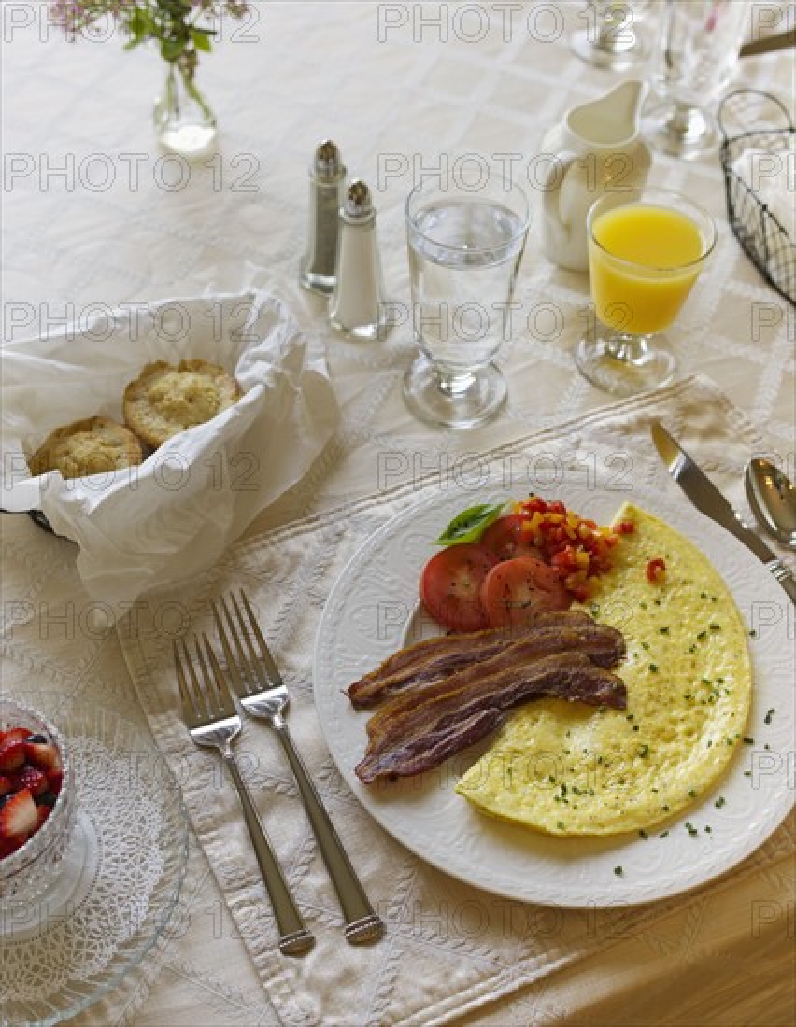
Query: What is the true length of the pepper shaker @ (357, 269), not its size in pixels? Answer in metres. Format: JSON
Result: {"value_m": 0.093}
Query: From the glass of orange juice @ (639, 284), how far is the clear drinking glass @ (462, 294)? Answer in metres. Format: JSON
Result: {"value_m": 0.104}
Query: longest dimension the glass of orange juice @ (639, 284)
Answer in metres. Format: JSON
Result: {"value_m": 0.123}
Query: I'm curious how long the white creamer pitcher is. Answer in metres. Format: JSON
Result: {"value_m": 0.117}
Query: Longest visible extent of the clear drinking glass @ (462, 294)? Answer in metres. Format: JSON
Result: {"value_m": 0.140}
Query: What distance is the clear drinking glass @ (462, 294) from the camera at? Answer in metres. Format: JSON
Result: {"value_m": 1.028}
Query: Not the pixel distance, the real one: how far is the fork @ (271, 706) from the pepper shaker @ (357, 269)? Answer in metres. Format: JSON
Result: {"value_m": 0.294}
